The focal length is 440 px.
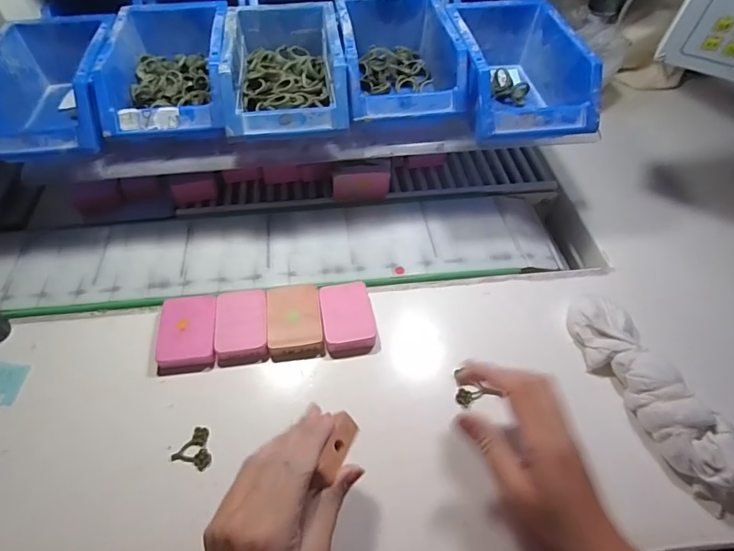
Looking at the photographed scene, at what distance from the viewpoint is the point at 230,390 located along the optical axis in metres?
0.416

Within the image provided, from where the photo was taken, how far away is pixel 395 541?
35.9 cm

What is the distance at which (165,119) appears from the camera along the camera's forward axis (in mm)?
422

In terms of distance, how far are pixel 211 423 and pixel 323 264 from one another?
0.647 ft

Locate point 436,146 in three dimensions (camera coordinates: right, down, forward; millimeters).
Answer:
(75, -142, 477)

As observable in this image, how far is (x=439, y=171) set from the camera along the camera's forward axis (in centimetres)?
60.5

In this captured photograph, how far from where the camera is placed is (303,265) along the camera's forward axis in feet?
1.624

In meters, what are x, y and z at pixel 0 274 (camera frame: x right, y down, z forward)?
(-0.413, -0.002, 0.473)

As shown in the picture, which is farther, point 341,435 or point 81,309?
point 81,309

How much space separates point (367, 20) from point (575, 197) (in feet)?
1.143

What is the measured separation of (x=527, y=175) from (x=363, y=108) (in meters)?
0.280

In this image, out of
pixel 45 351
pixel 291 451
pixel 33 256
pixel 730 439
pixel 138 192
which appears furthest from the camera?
pixel 138 192

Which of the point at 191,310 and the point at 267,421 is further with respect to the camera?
the point at 191,310

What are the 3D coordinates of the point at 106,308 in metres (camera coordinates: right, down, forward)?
(-0.281, 0.034, 0.460)

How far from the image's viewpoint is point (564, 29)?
0.467m

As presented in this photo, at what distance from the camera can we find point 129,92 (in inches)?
17.72

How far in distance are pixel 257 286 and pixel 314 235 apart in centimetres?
9.4

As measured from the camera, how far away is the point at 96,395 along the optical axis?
0.409 m

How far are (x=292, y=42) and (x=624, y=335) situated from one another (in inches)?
18.99

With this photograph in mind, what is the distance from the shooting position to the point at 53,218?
1.721 feet

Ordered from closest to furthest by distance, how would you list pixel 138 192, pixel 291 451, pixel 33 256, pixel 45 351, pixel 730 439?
pixel 291 451 < pixel 730 439 < pixel 45 351 < pixel 33 256 < pixel 138 192

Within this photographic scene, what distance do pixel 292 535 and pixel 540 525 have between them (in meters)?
0.164

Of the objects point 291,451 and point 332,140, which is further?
point 332,140
